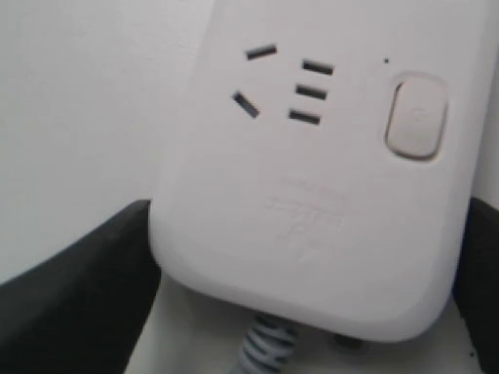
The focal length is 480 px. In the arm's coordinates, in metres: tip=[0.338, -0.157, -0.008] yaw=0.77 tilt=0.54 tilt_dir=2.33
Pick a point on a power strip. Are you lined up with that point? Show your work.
Power strip: pixel (333, 158)
Going straight down, the gripper lands at: (308, 253)
Gap right in the picture ≈ 0.005 m
Gap up in the picture ≈ 0.021 m
Picture right, in the arm's axes = (cos(yaw), sin(yaw)) = (cos(0.77), sin(0.77)) = (0.718, 0.696)
Picture up, in the arm's axes = (-sin(yaw), cos(yaw)) = (-0.696, 0.718)
Move = gap right * picture right + gap up * picture up = 0.005 * (0.718, 0.696) + 0.021 * (-0.696, 0.718) = (-0.011, 0.019) m
Goal = tip + move = (0.338, -0.157) + (-0.011, 0.019) = (0.327, -0.138) m
Distance to move = sqrt((-0.011)^2 + 0.019^2) = 0.022 m
Lined up (within 0.02 m)? 0.022 >= 0.02, so no
